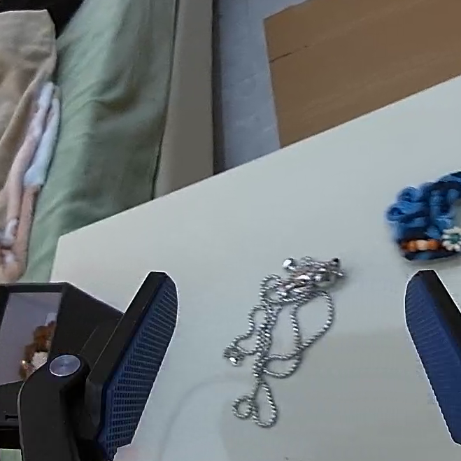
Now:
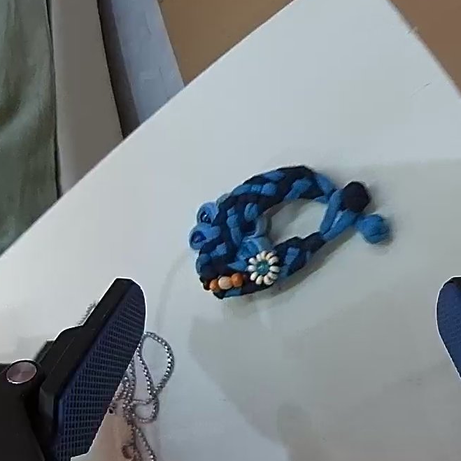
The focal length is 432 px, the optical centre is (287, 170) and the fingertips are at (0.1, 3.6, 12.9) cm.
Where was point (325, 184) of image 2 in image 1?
out of view
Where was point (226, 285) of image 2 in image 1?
[423, 247]
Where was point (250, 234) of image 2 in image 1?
[444, 214]
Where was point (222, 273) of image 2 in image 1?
[420, 237]
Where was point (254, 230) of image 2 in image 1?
[448, 211]
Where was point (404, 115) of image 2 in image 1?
out of view
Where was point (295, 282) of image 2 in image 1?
out of view
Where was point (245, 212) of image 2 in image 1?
[448, 195]
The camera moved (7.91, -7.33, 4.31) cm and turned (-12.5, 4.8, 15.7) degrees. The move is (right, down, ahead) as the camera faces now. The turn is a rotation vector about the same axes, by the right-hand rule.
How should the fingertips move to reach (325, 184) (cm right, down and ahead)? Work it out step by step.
Match in image 1: out of view, so can't triangulate
Estimated depth: about 17.5 cm
Right of the camera = (x - centre x) * depth / focal length = (325 - 287) * 17.5 / 432 = 1.5 cm
Down from the camera = (y - centre y) * depth / focal length = (184 - 170) * 17.5 / 432 = 0.6 cm
Offset = (right, down, depth) - fingertips = (1.5, 0.6, 17.5) - (0.1, 3.6, 12.9) = (1.4, -3.0, 4.6) cm
If I closed now, would that point be between the fingertips? no
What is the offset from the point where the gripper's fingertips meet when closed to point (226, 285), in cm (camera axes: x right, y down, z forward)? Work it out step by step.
Match in image 1: (423, 247)
Lens distortion: small
Corrected for the turn = (423, 247) rotated by (12.5, -4.8, -15.7) degrees = (386, 119)
Disparity in y = 119 - 285 = -166 px
Pixels from centre = 119 - 170 = -51 px
Depth = (focal length * move down - pixels from centre * move ahead) / disparity = (432 * (-7.33) - (-51) * 4.31) / (-166) = (-3166.56 - (-219.81)) / (-166) = -2946.75 / (-166) = 17.8 cm
Right of the camera: about -2.6 cm
Down from the camera: about 4.9 cm
Offset = (right, down, depth) - fingertips = (-2.6, 4.9, 17.8) - (0.1, 3.6, 12.9) = (-2.7, 1.3, 4.9) cm
If I closed now, would that point be between the fingertips? no
